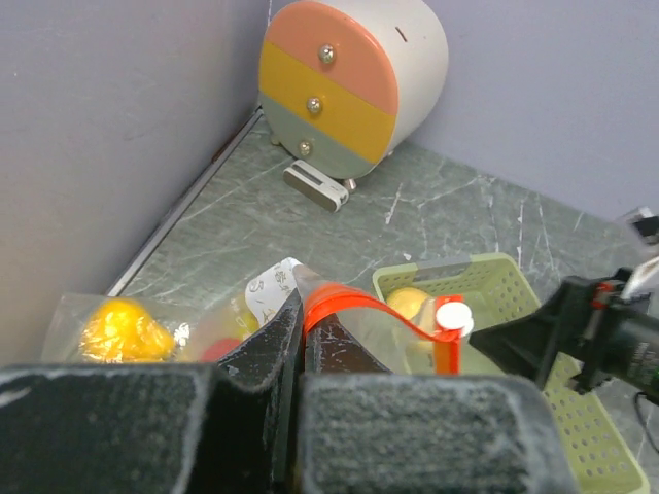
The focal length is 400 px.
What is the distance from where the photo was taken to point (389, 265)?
1.947ft

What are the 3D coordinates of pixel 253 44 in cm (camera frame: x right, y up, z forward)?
(-12.2, 33.6, 65.5)

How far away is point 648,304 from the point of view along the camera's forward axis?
32.8 centimetres

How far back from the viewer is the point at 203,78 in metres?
0.539

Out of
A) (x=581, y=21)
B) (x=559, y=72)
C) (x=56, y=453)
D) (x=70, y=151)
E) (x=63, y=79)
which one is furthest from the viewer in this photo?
(x=559, y=72)

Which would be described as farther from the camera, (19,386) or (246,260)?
(246,260)

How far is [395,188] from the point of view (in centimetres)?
69.1

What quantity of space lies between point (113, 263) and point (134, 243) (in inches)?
1.66

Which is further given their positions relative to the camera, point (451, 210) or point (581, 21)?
point (451, 210)

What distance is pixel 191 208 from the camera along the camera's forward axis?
0.579 meters

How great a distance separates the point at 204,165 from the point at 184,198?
78 millimetres

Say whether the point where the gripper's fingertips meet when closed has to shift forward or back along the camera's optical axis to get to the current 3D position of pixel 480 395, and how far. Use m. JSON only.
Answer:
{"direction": "back", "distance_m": 0.116}

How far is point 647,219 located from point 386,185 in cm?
42.4

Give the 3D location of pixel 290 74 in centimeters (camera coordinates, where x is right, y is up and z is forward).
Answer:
(-5.2, 24.3, 55.6)

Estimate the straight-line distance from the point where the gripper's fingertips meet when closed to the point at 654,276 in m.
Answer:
0.289

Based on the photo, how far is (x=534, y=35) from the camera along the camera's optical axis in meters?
0.574

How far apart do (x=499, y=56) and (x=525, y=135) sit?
151 mm

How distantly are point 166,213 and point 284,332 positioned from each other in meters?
0.537

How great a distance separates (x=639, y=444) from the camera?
51.0 centimetres

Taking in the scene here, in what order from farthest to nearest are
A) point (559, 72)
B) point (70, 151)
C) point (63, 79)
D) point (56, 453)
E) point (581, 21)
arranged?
point (559, 72) → point (581, 21) → point (70, 151) → point (63, 79) → point (56, 453)

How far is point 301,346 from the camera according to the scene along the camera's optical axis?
0.333 ft

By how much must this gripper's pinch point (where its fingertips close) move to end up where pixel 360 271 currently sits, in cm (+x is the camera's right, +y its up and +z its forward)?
(4.5, -1.2, 42.8)

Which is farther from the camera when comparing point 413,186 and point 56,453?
point 413,186

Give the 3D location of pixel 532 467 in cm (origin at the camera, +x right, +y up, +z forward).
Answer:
(1.5, -1.6, 3.0)

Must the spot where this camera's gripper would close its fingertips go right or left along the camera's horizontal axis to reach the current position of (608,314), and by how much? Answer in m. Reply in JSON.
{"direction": "right", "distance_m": 0.211}

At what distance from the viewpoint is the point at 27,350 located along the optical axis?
1.346 feet

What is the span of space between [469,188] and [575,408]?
1.320 feet
